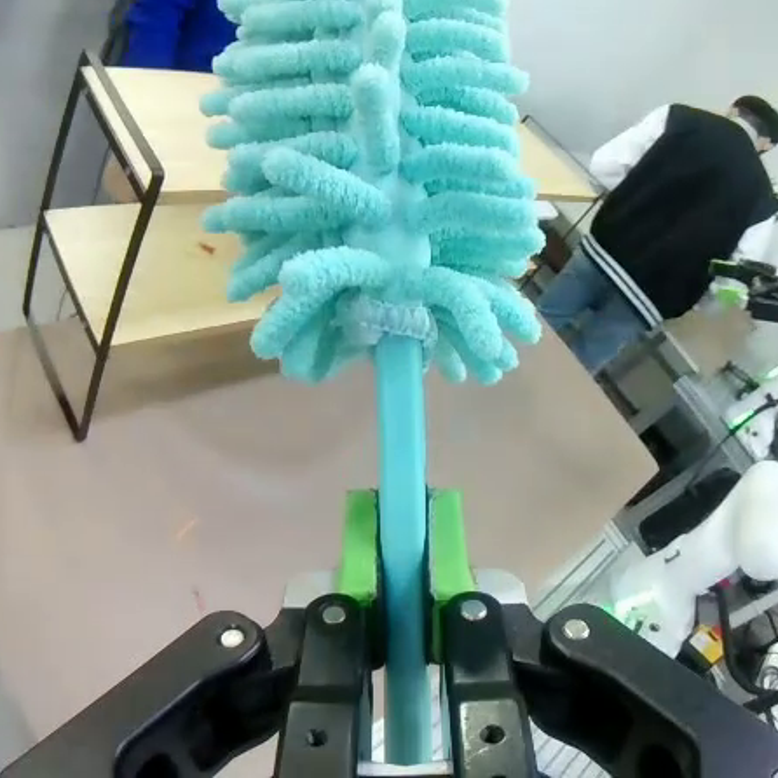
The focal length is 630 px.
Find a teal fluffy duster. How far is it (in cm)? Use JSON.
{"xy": [381, 203], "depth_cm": 11.7}
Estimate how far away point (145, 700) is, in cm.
8.1
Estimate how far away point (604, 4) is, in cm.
270.6
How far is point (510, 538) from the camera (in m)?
0.901
